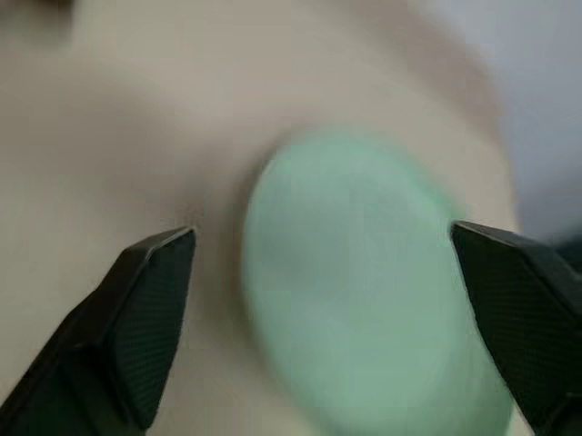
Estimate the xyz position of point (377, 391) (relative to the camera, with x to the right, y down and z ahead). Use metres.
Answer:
(0.049, 0.092, 0.189)

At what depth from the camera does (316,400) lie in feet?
0.54

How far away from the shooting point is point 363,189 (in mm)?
251

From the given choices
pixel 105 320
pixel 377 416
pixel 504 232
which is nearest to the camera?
pixel 105 320

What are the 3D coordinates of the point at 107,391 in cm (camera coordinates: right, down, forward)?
(-3.1, 3.0, 6.1)

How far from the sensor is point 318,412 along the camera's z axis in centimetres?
16.2

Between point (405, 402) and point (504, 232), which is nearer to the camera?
point (504, 232)

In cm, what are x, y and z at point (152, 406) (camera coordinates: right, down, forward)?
(-2.7, 3.8, 7.1)

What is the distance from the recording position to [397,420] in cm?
18.7

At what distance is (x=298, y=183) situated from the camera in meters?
0.22

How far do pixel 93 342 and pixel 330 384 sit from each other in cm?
14.3

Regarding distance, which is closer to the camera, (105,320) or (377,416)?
(105,320)

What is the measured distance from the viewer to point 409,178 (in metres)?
0.28

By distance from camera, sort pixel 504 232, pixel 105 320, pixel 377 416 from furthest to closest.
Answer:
1. pixel 377 416
2. pixel 504 232
3. pixel 105 320

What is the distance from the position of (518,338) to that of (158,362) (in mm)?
73

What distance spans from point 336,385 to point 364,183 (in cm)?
13.6

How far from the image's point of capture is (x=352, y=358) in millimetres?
190

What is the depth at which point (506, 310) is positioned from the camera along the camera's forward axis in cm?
7.6

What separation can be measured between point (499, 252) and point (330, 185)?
0.16 metres

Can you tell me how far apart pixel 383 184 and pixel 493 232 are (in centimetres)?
18.0

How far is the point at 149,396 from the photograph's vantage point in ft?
0.23

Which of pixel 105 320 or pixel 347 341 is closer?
pixel 105 320
